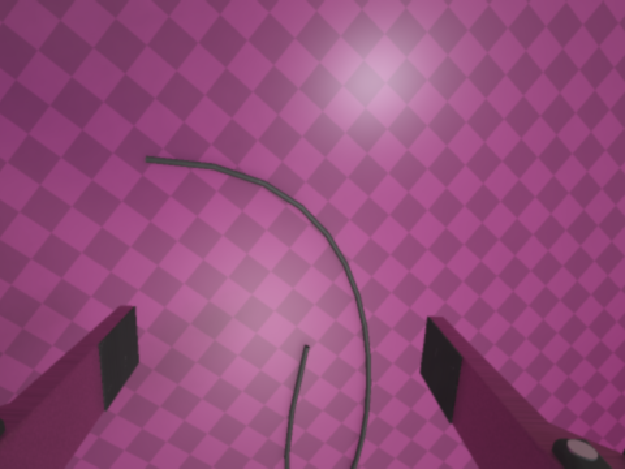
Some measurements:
I'd like the distance from the camera to the surface at column 429, row 120.
Approx. 0.264 meters.
So how far is the surface at column 245, row 50 from the surface at column 511, row 199?
Approx. 0.221 meters.
In this picture, how far from the camera is the surface at column 548, row 201?
Approx. 0.303 meters.
Determine whether the surface at column 495, row 147 is positioned at a distance of less than 0.2 meters from the camera.
No.
Tell me which of the surface at column 393, row 20 and the surface at column 511, row 199 is more distant from the lens.
The surface at column 511, row 199.
